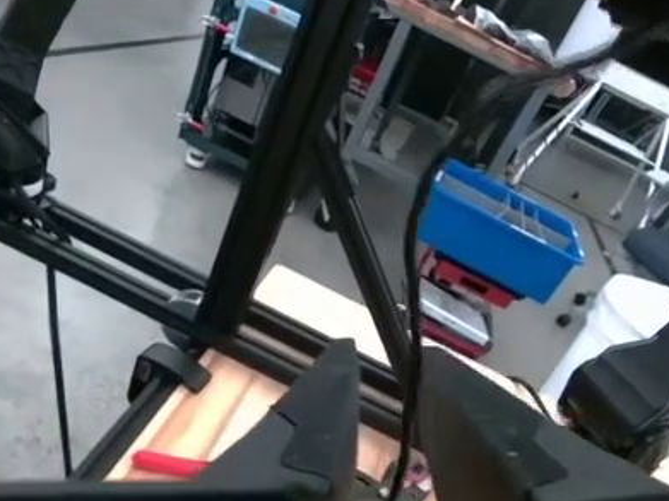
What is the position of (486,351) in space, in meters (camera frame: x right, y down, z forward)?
(0.558, 0.371, 2.013)

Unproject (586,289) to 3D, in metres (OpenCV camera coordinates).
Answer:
(1.389, 0.218, 3.034)

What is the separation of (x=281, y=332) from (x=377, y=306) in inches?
5.10

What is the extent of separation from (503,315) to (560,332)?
30.3cm

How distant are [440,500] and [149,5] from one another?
16.059 feet

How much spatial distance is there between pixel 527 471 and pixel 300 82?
0.366 metres

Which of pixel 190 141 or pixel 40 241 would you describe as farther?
pixel 190 141

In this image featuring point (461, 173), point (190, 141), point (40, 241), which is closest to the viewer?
point (40, 241)

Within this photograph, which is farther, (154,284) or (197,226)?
(197,226)

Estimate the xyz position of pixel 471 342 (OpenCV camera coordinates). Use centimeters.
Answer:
(49.4, 33.4, 198.4)

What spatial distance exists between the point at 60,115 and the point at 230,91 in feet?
2.445

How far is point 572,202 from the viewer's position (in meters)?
4.426

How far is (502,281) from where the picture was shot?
6.233 ft

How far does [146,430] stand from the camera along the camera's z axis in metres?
0.414

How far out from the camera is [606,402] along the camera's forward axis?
0.452 meters

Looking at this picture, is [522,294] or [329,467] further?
[522,294]

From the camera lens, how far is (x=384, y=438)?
1.638 ft

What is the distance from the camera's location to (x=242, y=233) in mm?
454

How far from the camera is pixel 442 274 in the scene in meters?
2.020

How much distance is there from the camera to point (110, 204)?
200.7 centimetres

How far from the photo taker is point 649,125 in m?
4.324

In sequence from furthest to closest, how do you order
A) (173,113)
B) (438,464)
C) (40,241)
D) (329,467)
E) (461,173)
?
(173,113) → (461,173) → (40,241) → (438,464) → (329,467)

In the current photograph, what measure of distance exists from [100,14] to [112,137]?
1.785m
